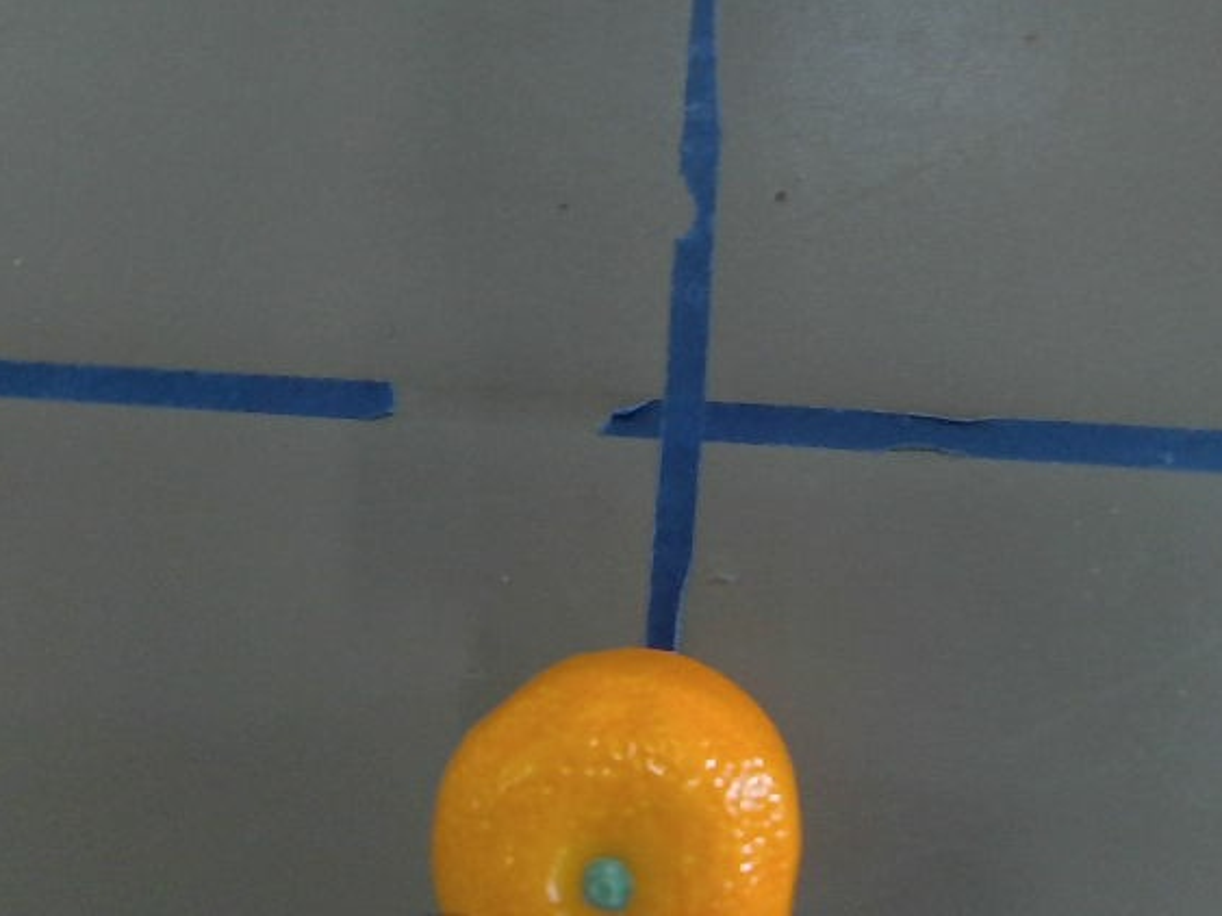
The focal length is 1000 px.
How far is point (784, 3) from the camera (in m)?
0.259
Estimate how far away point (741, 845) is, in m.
0.182
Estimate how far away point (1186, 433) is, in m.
0.237
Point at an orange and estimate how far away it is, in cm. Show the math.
Pixel: (628, 784)
Edges: (443, 782), (793, 782)
Size in the image = 793 − 443 = 350 px
True size ≈ 6.7 cm
Depth = focal length × true size ÷ size in the image = 1000 × 6.7 ÷ 350 = 19.1 cm
